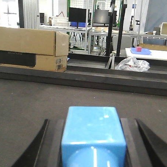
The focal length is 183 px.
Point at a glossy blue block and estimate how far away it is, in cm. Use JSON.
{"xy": [93, 127], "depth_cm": 9.2}
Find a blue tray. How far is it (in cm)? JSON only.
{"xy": [143, 51], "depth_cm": 215.2}
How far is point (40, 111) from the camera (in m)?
0.74
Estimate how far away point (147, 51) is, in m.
2.17
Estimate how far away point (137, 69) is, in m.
1.55
